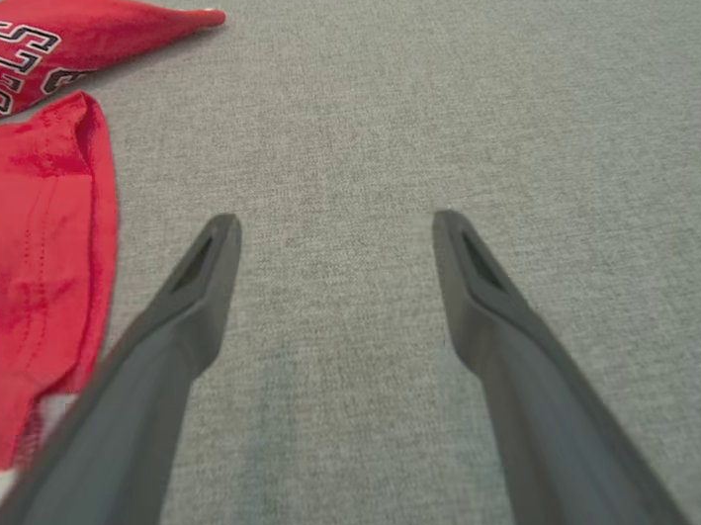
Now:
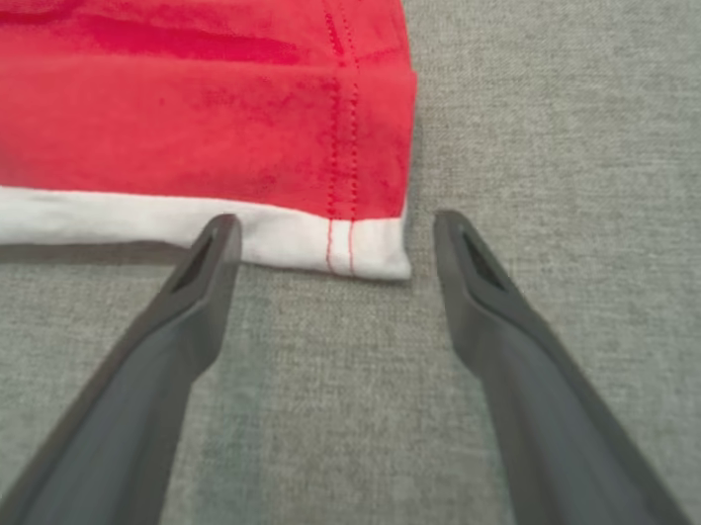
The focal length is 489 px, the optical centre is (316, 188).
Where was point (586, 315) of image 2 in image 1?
[224, 511]
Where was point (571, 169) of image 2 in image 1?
[232, 364]
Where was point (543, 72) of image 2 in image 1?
hidden
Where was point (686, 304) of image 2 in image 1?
[304, 486]
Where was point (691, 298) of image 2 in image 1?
[309, 480]
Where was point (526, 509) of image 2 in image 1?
on the gripper
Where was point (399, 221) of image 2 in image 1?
hidden
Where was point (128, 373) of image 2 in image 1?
on the gripper
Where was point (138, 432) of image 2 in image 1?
on the gripper
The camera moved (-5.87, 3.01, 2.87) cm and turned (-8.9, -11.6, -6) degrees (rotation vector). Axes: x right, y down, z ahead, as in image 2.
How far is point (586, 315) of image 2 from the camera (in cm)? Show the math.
In image 1: (224, 511)
Lens distortion: small
Without the rotation = (224, 511) rotated by (8.9, 11.6, 6) degrees = (301, 401)
Shift in x = 301 - 586 = -285 px
Pixels from centre = 301 - 316 = -15 px
Depth = (focal length × move right - pixels from centre × move ahead) / shift = (489 × (-5.87) - (-15) × 2.87) / (-285) = (-2870.43 - (-43.05)) / (-285) = -2827.38 / (-285) = 9.9 cm
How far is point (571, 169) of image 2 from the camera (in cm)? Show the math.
In image 1: (232, 364)
Lens distortion: small
Without the rotation = (232, 364) rotated by (8.9, 11.6, 6) degrees = (320, 276)
Shift in x = 320 - 571 = -251 px
Pixels from centre = 320 - 316 = 4 px
Depth = (focal length × move right - pixels from centre × move ahead) / shift = (489 × (-5.87) - 4 × 2.87) / (-251) = (-2870.43 - 11.48) / (-251) = -2881.91 / (-251) = 11.5 cm
